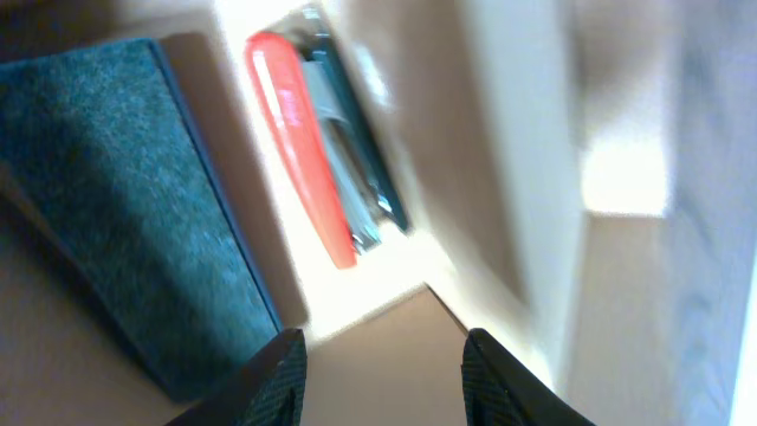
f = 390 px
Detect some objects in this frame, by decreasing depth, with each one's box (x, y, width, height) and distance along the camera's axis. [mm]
1. red plastic pen: [245, 32, 111, 237]; 128 mm
2. dark teal felt eraser: [0, 39, 279, 361]; 116 mm

